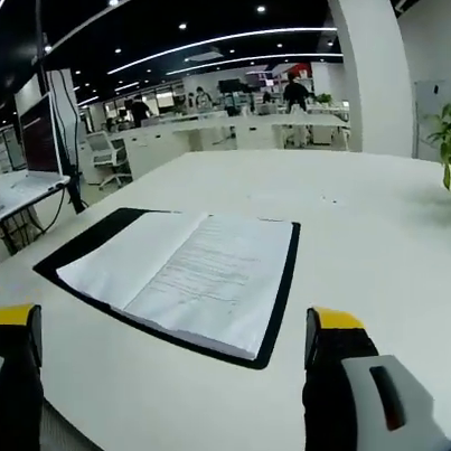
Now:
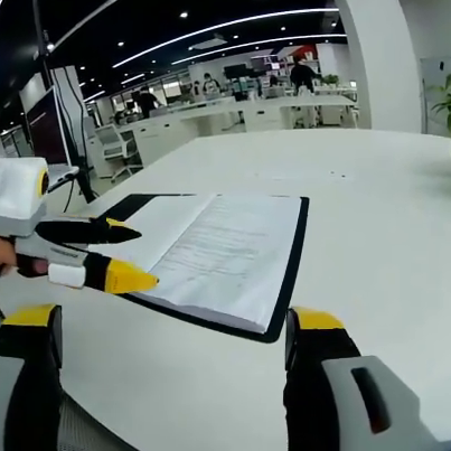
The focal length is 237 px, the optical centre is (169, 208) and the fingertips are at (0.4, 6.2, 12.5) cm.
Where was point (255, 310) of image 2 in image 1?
[245, 338]
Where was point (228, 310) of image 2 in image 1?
[219, 337]
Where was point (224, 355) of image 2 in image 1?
[213, 379]
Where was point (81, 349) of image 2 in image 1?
[66, 364]
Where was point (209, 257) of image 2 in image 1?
[200, 282]
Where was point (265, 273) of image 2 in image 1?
[256, 301]
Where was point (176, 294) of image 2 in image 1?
[166, 317]
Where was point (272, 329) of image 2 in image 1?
[261, 356]
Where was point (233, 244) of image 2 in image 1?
[224, 269]
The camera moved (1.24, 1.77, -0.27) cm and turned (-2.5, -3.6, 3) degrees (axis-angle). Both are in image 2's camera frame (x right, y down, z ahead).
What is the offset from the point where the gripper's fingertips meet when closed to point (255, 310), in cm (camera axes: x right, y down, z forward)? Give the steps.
Same point in image 1: (245, 338)
Lens distortion: too large to triangulate
Estimated depth ~ 22.3 cm
Right of the camera ~ 9.2 cm
Down from the camera ~ 10.8 cm
From the fingertips = (right, down, depth) - fingertips = (9.2, 10.8, 22.3) - (0.4, 6.2, 12.5) = (8.8, 4.6, 9.8) cm
Between the fingers? no
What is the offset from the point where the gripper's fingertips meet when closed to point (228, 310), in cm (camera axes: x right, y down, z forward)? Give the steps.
Same point in image 1: (219, 337)
Lens distortion: too large to triangulate
Estimated depth ~ 23.3 cm
Right of the camera ~ 6.4 cm
Down from the camera ~ 11.0 cm
From the fingertips = (right, down, depth) - fingertips = (6.4, 11.0, 23.3) - (0.4, 6.2, 12.5) = (6.0, 4.8, 10.8) cm
Between the fingers? no
